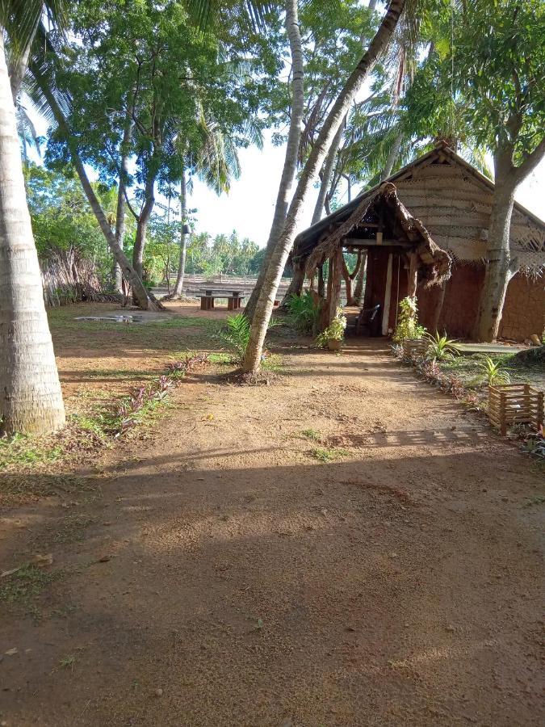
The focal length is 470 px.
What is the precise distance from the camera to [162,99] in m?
14.6

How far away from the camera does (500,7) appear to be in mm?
9500

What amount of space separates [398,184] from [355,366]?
660cm

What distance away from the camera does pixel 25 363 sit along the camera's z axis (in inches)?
171

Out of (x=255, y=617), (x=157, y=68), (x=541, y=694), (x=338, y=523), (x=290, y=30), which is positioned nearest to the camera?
(x=541, y=694)

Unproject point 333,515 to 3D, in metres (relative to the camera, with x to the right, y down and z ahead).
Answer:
(0.46, 1.15, 3.57)

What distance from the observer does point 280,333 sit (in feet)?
41.8

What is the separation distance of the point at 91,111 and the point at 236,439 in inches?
526

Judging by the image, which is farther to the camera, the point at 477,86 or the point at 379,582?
the point at 477,86

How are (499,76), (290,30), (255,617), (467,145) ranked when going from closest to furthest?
1. (255,617)
2. (290,30)
3. (499,76)
4. (467,145)

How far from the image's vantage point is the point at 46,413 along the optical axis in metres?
4.53

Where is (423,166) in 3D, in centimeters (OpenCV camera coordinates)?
(413, -538, 1294)

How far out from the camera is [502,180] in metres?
11.2

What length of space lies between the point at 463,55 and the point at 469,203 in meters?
3.92

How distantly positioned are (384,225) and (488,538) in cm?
963

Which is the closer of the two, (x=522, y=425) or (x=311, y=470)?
(x=311, y=470)

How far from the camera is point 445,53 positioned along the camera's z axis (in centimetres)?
1248

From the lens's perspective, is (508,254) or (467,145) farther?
(467,145)

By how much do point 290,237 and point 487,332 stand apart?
6.98m

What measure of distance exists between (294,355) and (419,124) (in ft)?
22.3

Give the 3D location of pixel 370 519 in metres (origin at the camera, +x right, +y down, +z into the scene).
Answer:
(0.73, 1.17, 3.53)

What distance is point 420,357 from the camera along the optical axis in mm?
9094

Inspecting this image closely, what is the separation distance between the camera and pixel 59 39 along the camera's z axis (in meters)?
13.4
